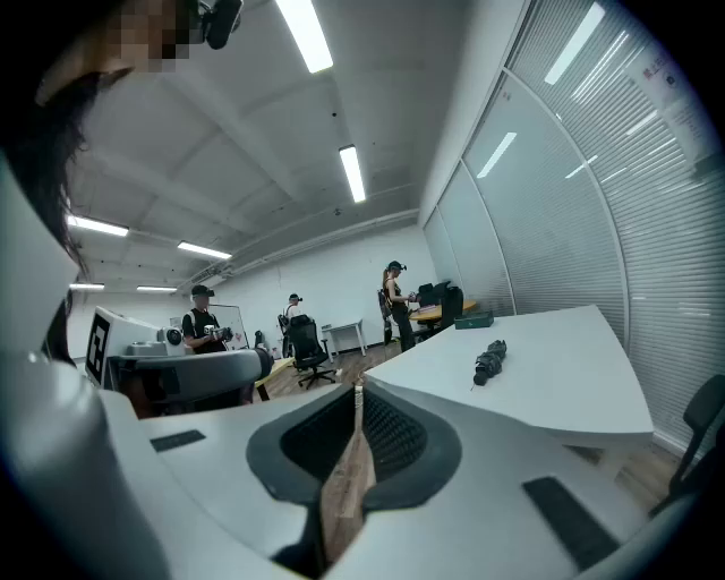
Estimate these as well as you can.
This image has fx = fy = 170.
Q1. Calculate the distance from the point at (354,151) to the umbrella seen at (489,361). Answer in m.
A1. 2.28 m

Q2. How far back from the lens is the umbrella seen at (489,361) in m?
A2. 0.46 m

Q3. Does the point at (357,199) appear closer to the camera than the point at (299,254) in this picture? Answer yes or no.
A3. Yes

